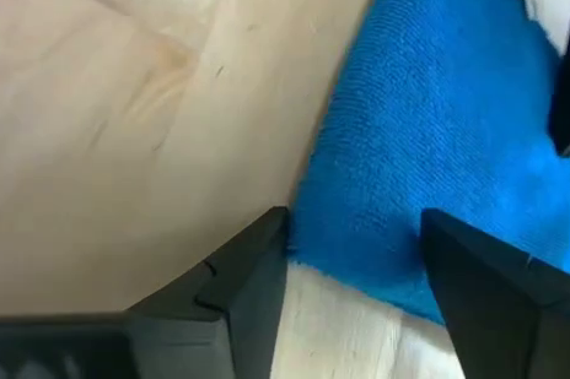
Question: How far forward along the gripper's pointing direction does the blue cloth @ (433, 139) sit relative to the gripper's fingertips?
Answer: Around 29 mm.

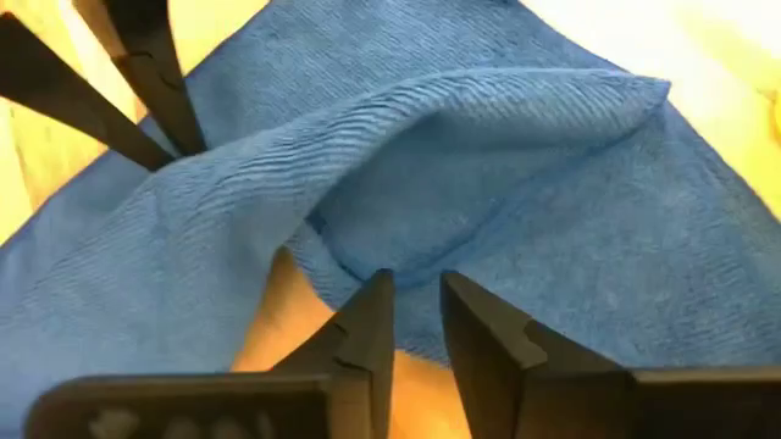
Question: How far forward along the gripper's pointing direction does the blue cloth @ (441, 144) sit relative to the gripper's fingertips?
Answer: Around 29 mm.

